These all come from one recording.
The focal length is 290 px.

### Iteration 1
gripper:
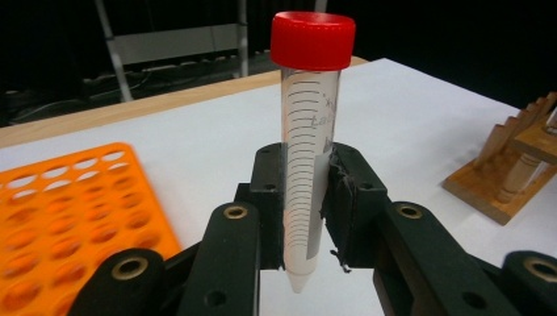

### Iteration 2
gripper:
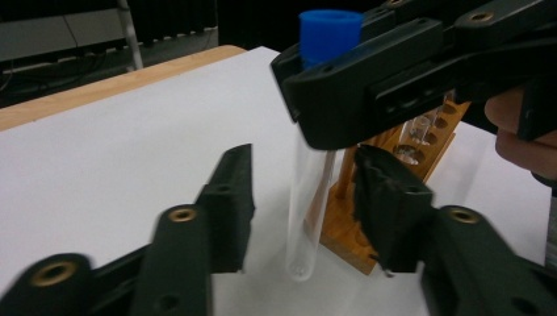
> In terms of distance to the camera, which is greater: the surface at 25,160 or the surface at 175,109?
surface at 175,109
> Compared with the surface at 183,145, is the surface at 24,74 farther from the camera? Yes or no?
Yes
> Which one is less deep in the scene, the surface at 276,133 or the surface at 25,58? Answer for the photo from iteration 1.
surface at 276,133
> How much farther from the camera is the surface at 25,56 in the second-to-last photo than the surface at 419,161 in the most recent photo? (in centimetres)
121.2
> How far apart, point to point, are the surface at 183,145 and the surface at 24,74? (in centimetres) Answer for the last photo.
197.6
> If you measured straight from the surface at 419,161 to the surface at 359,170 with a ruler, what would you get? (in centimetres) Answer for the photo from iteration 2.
12.2
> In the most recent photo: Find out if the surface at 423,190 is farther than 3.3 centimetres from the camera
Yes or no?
Yes
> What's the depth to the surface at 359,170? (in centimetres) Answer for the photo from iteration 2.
9.6
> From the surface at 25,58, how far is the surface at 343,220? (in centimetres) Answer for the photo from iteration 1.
192.8
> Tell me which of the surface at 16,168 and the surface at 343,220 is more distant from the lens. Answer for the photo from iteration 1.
surface at 16,168
